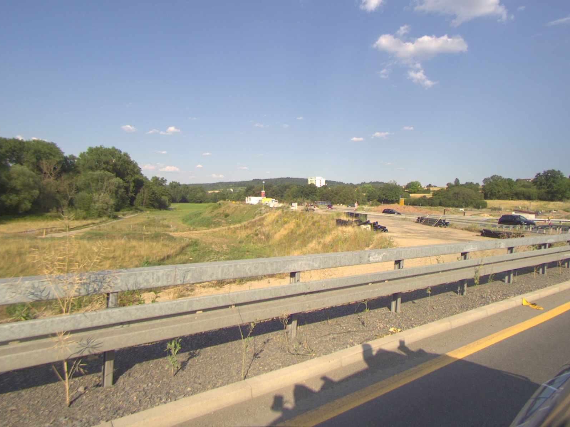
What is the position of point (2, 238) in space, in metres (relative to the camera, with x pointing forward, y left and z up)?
(66.14, 54.60, -4.59)

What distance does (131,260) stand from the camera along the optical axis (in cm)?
4781

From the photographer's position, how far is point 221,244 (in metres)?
66.6

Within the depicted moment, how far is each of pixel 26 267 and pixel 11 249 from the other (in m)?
14.3

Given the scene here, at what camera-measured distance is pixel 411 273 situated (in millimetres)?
12032

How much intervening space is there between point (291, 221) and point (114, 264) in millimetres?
37379

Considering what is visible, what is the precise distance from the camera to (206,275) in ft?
118

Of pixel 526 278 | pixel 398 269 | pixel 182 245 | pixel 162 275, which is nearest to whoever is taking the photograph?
pixel 526 278

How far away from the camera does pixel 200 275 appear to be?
114ft

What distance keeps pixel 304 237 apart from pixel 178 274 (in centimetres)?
2472

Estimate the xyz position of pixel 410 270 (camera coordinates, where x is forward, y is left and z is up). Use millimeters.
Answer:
(12652, -4396, -1933)

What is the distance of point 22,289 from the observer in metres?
25.3

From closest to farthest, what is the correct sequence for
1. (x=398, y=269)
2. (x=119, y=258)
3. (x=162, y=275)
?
(x=398, y=269)
(x=162, y=275)
(x=119, y=258)

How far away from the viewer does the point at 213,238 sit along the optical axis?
7305 cm

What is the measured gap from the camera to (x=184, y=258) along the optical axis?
49190mm

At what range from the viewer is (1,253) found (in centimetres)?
4946

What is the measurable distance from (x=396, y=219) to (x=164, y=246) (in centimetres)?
4017

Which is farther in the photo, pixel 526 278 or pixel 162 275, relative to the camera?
pixel 162 275

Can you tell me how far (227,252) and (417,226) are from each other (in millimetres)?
30289

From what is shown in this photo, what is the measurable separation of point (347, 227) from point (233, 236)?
4096cm

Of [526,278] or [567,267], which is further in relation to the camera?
[567,267]

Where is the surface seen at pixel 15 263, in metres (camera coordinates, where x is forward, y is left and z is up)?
(42.61, 33.43, -5.94)

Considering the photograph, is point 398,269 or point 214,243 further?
point 214,243
